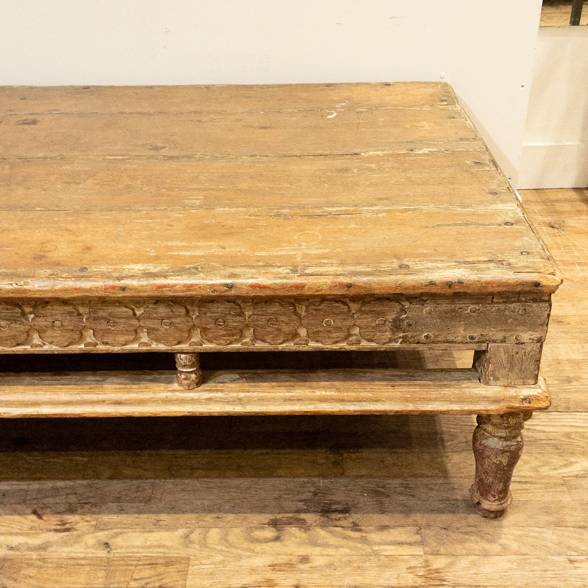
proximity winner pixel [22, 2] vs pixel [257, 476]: pixel [257, 476]
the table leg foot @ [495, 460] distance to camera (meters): 1.52
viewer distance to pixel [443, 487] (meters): 1.64
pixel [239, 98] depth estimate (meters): 1.94
